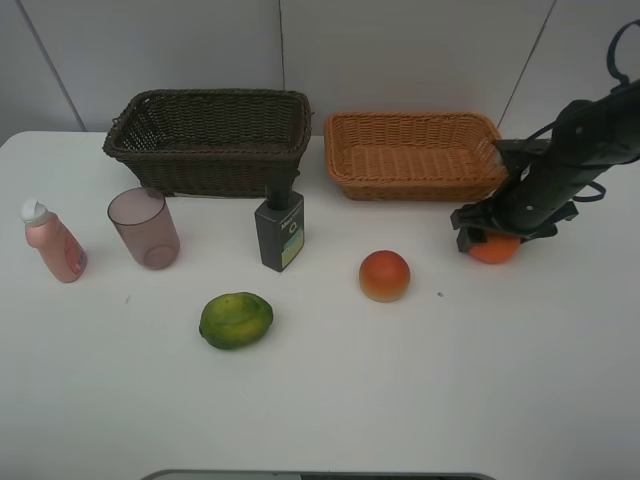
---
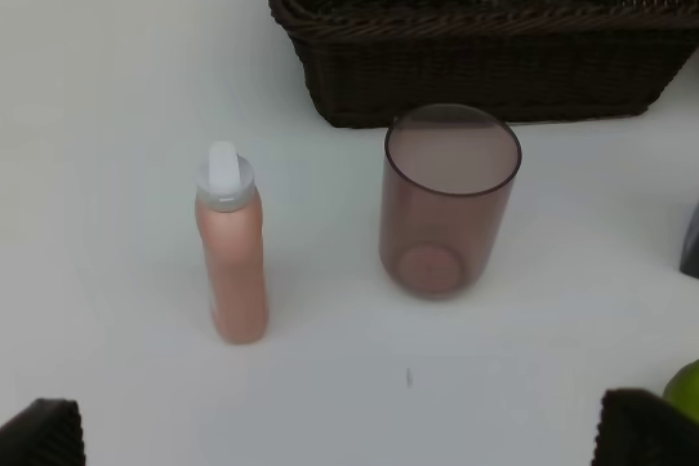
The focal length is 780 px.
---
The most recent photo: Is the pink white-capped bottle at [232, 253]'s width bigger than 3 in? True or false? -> false
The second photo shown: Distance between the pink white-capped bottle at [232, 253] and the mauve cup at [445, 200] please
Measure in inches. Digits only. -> 4.2
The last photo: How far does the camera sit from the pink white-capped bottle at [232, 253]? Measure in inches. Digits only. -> 15.1
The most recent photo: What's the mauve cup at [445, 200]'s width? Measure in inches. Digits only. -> 2.5
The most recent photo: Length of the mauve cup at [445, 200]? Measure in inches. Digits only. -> 4.3
